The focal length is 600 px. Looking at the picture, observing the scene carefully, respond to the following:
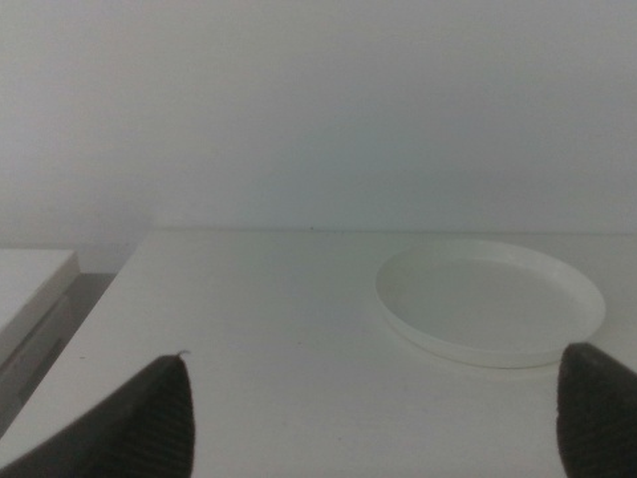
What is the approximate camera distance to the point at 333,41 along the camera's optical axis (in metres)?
0.560

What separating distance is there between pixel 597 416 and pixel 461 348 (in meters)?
0.319

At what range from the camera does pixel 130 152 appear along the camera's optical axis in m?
0.618

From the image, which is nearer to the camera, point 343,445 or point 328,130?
point 343,445

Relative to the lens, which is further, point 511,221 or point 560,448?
point 511,221

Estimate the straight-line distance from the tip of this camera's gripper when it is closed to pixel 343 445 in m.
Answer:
0.254

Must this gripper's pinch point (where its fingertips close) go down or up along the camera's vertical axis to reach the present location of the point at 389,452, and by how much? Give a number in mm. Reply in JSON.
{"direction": "down", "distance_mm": 95}

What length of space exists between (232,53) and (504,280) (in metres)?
0.326

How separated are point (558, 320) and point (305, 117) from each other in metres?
0.301

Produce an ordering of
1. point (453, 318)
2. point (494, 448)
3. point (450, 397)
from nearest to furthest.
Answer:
point (494, 448), point (450, 397), point (453, 318)

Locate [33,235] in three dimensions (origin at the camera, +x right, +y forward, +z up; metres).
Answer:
(-0.301, 0.666, 0.003)

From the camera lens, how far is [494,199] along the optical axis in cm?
62.0

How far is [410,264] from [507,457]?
0.753 ft

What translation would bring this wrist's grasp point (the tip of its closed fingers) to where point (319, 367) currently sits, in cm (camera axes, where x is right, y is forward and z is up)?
(-1.2, 30.6, -6.1)

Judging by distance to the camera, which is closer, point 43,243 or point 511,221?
point 511,221

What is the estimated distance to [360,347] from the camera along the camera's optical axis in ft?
1.458

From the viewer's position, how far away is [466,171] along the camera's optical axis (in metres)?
0.608

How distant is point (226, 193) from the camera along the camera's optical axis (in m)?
0.632

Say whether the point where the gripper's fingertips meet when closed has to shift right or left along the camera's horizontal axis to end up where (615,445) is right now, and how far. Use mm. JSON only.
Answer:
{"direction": "right", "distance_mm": 35}

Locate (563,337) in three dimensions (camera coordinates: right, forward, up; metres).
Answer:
(0.185, 0.444, -0.075)

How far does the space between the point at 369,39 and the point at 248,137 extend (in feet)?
0.496

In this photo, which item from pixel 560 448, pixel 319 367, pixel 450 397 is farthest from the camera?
pixel 319 367

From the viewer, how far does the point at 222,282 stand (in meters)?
0.538

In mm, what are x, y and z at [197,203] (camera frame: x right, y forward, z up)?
(-126, 640, 37)

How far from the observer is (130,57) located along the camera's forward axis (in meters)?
0.578

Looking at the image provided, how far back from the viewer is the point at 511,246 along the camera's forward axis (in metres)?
0.553

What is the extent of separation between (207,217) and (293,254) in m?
0.115
